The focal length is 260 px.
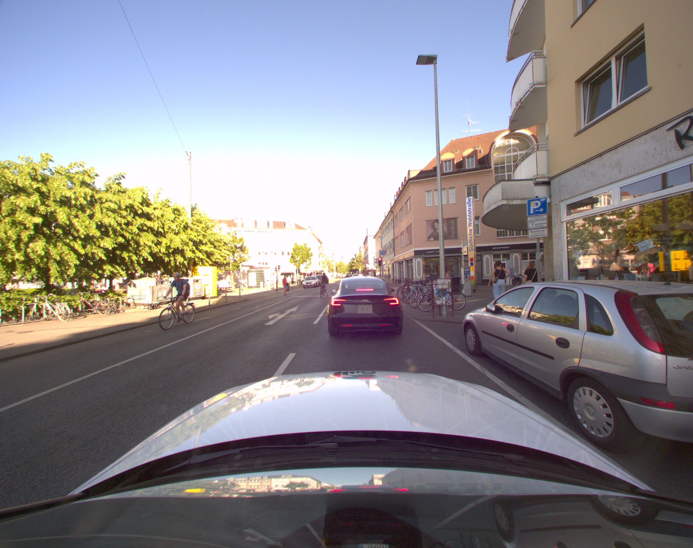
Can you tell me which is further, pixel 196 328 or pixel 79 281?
pixel 79 281

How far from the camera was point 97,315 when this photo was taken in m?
11.8

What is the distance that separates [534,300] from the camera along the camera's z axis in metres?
3.21

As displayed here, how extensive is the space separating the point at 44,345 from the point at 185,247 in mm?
11649

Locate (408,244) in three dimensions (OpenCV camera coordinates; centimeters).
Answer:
(662, -322, 2980)

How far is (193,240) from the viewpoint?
18447mm

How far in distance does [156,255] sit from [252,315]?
1039 cm

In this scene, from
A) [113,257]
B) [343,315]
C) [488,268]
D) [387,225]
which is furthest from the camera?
[387,225]

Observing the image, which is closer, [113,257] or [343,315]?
[343,315]

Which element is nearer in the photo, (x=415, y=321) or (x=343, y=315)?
(x=343, y=315)

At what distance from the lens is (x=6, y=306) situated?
9536 millimetres

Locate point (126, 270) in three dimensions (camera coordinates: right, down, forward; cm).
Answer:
(-1298, -11, 1497)

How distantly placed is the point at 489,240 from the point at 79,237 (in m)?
28.7

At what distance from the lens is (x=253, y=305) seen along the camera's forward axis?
1509 cm

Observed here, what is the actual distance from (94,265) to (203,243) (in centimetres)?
777

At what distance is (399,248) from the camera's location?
35829 millimetres

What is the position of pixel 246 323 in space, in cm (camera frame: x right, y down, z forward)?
(-349, 168, 862)

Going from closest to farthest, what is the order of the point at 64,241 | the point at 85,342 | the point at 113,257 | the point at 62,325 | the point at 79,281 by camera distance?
the point at 85,342
the point at 62,325
the point at 64,241
the point at 79,281
the point at 113,257

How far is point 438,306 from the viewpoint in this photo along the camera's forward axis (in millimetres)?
8922

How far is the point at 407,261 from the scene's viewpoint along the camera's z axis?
106 ft

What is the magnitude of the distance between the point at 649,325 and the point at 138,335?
34.3ft

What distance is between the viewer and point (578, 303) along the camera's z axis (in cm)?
263

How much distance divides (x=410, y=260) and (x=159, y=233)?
2353 cm
